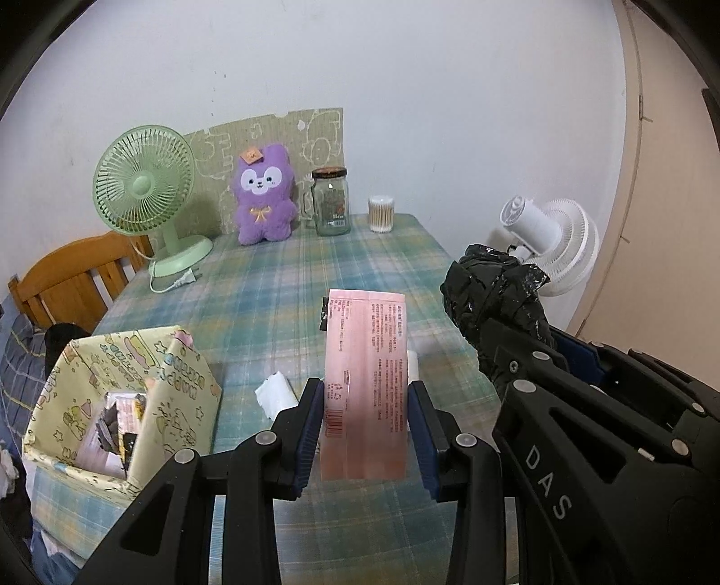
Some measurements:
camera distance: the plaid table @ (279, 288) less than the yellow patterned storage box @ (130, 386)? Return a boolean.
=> False
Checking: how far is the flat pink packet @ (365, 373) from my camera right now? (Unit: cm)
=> 12.3 centimeters.
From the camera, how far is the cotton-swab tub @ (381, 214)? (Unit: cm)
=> 56.3 centimeters.
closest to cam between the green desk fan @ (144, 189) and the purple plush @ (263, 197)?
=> The green desk fan.
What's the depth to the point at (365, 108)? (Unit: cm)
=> 50.8 centimeters.
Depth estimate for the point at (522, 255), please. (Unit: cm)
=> 63.5 centimeters.
